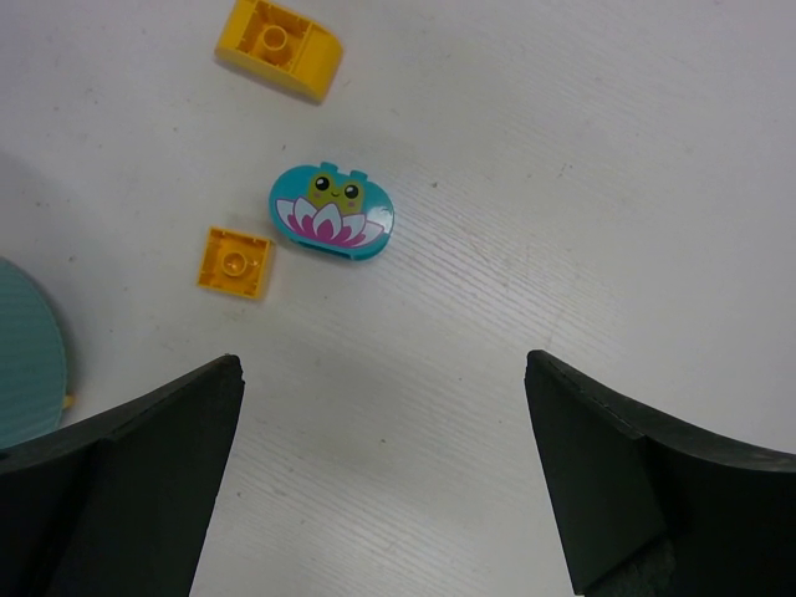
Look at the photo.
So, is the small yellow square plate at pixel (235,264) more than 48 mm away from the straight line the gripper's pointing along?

yes

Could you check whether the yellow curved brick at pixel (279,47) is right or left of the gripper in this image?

left

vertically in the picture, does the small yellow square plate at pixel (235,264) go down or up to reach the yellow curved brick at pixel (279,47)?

up

